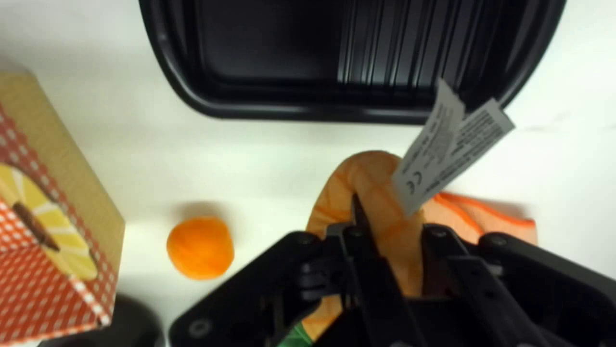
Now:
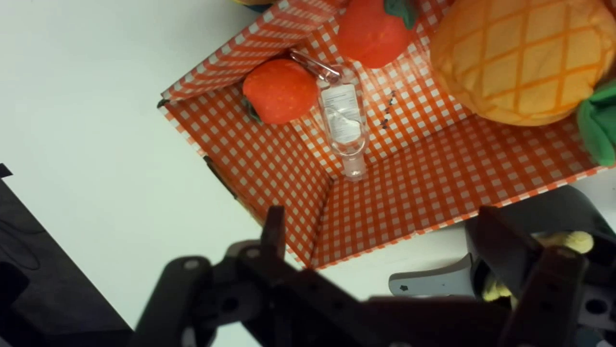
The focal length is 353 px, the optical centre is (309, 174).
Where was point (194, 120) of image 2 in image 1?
out of view
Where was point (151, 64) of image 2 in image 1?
out of view
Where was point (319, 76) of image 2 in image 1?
out of view
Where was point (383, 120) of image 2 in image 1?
out of view
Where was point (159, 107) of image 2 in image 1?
out of view
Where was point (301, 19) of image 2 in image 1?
out of view
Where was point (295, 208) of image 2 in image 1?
out of view
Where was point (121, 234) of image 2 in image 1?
out of view
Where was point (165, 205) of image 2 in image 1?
out of view
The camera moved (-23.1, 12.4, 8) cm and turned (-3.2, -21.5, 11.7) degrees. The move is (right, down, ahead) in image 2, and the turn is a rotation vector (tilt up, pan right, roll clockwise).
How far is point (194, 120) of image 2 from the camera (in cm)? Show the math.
Same point in image 1: out of view, so can't triangulate
Depth by eye ~ 25.8 cm
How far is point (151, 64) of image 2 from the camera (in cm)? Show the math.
Same point in image 1: out of view, so can't triangulate
Depth by eye ~ 33.5 cm
